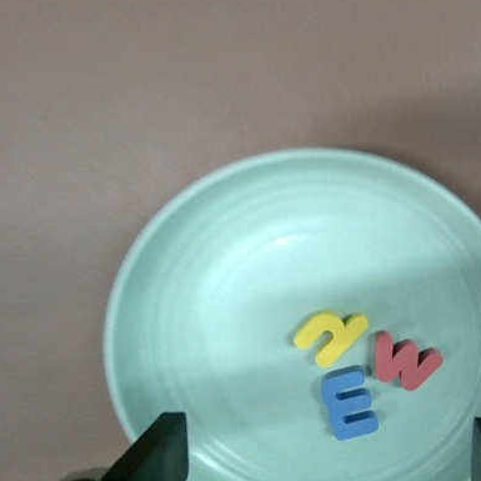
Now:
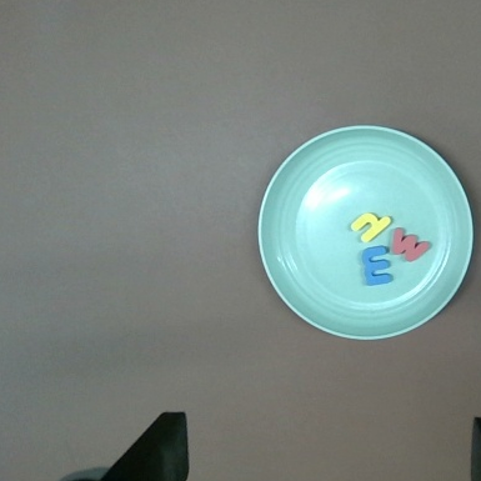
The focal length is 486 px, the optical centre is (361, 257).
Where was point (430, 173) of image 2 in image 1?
[435, 227]
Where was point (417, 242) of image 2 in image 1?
[422, 354]
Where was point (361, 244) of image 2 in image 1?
[317, 368]
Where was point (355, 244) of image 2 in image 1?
[305, 369]
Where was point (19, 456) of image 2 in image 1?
out of view
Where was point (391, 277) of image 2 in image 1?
[379, 422]
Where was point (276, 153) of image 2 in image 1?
[130, 213]
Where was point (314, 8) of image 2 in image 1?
out of view
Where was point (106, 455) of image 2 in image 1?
out of view
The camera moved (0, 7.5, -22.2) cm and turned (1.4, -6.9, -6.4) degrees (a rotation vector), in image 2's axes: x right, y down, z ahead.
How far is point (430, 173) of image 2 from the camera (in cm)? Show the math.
Same point in image 1: (435, 227)
Lens distortion: small
Corrected for the turn = (435, 227) rotated by (-1.4, 6.9, 6.4) degrees = (498, 250)
Shift in y = 250 - 173 = 77 px
Pixels from centre = 250 - 257 = -7 px
Depth = (focal length · move down - pixels from centre · move ahead) / shift = (486 · 7.5 - (-7) · (-22.2)) / 77 = (3645 - 155.4) / 77 = 3489.6 / 77 = 45.3 cm
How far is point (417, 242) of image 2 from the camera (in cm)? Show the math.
Same point in image 1: (422, 354)
Lens distortion: small
Corrected for the turn = (422, 354) rotated by (-1.4, 6.9, 6.4) degrees = (471, 378)
Shift in y = 378 - 242 = 136 px
Pixels from centre = 378 - 257 = 121 px
Depth = (focal length · move down - pixels from centre · move ahead) / shift = (486 · 7.5 - 121 · (-22.2)) / 136 = (3645 - (-2686.2)) / 136 = 6331.2 / 136 = 46.6 cm
